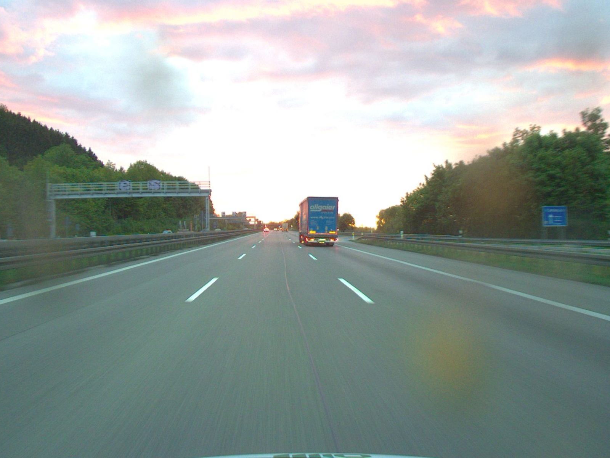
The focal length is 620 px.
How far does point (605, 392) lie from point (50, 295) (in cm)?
1161

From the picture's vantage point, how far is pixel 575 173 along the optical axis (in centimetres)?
5970

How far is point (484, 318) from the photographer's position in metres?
10.7

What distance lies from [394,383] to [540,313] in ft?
20.8

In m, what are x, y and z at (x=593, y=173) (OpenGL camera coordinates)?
(28.35, 5.19, -61.25)

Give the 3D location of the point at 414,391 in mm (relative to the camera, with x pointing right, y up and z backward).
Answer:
(1036, -1470, -5889)

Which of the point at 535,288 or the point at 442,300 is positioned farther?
the point at 535,288

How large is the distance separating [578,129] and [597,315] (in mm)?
56654

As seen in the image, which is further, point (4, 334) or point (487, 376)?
point (4, 334)

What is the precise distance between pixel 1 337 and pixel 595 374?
753 centimetres

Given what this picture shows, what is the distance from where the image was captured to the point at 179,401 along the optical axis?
18.0ft

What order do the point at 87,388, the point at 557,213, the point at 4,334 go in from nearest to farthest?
the point at 87,388 < the point at 4,334 < the point at 557,213

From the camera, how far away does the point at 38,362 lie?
6992mm

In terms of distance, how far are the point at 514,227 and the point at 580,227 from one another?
28.7ft

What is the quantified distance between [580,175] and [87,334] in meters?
58.3

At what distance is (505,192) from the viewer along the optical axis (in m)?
66.5

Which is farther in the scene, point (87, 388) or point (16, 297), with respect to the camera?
point (16, 297)

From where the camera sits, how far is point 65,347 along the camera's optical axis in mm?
7906

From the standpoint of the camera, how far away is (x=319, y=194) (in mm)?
50855

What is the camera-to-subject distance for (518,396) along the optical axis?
578 centimetres

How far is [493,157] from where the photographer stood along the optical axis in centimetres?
7537

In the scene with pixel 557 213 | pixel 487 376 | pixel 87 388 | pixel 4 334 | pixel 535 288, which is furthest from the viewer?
pixel 557 213

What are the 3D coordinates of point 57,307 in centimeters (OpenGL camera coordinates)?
(-481, -144, -1184)
